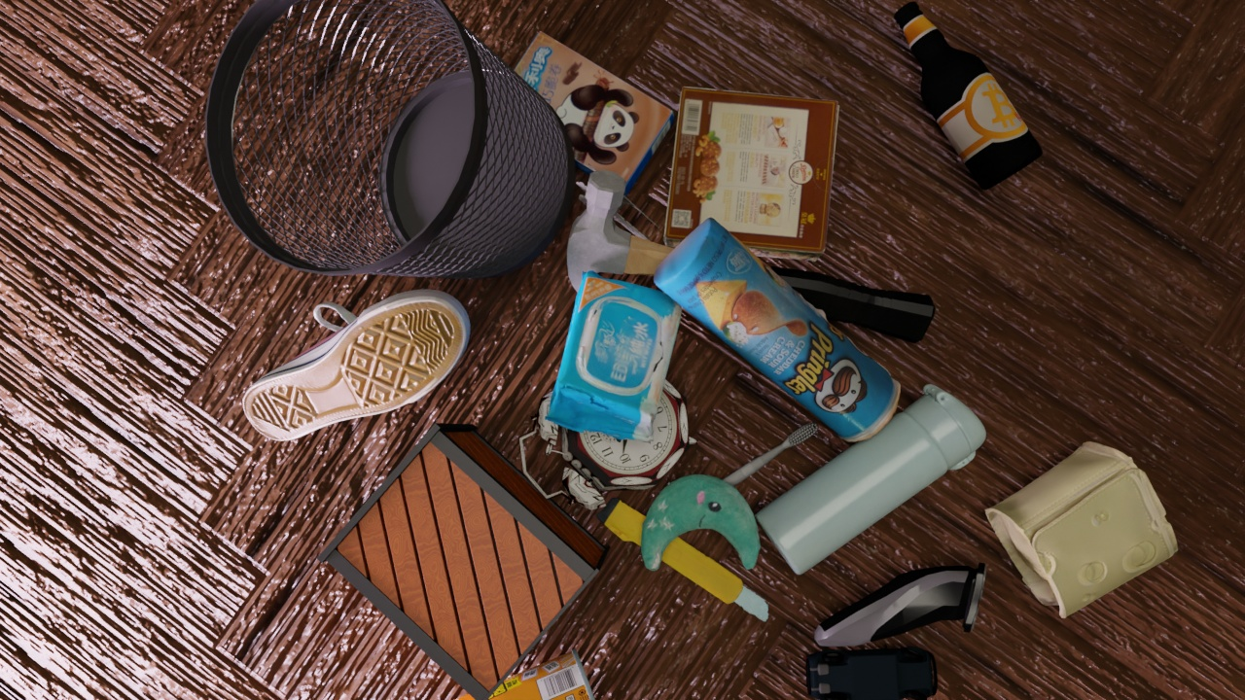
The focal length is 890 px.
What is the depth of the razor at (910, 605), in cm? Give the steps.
Opposite edges: (819, 624), (979, 603)
Actual size across the view ≈ 14.1 cm
Apparent size = √((979 - 819)² + (624 - 603)²) = 161 px
Depth = focal length × actual size / apparent size = 890 × 14.1 / 161 = 77.9 cm
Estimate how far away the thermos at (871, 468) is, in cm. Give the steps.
Opposite edges: (779, 554), (971, 410)
Actual size across the view ≈ 21.1 cm
Apparent size = √((971 - 779)² + (554 - 410)²) = 240 px
Depth = focal length × actual size / apparent size = 890 × 21.1 / 240 = 78.2 cm
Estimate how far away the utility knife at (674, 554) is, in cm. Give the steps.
Opposite edges: (603, 508), (769, 614)
Actual size across the view ≈ 17.8 cm
Apparent size = √((769 - 603)² + (614 - 508)²) = 197 px
Depth = focal length × actual size / apparent size = 890 × 17.8 / 197 = 80.4 cm
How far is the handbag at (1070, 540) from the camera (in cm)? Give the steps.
Opposite edges: (1015, 567), (1152, 485)
Actual size across the view ≈ 13.6 cm
Apparent size = √((1152 - 1015)² + (567 - 485)²) = 160 px
Depth = focal length × actual size / apparent size = 890 × 13.6 / 160 = 75.7 cm
